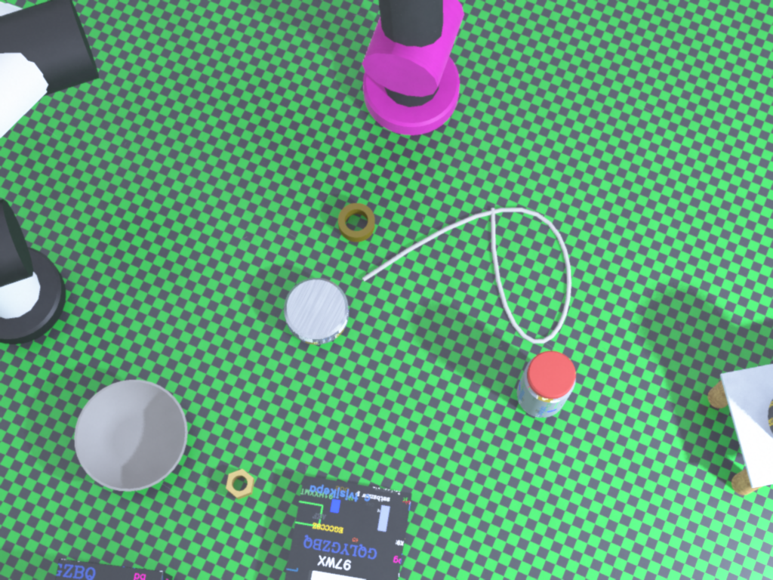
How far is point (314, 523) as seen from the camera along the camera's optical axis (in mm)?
1600

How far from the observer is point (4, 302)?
1610mm

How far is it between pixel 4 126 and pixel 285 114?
1.592 ft

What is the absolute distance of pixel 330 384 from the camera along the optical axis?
1.681m

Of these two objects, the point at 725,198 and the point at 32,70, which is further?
the point at 725,198

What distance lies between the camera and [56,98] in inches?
71.08

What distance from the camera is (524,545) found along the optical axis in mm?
1618

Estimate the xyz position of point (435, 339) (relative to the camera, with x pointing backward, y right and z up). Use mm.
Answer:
(-1700, 66, -66)

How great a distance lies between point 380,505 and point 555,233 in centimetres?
44.4

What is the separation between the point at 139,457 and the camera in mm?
1648

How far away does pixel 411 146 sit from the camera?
178.4 centimetres

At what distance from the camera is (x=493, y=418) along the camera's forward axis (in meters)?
1.668

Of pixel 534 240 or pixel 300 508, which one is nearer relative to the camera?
pixel 300 508

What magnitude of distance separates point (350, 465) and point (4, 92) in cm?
63.2

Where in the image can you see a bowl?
(130,435)

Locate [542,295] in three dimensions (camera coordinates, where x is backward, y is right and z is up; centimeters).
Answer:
(-171.8, 21.1, -0.8)

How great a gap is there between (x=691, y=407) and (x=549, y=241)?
29.2cm
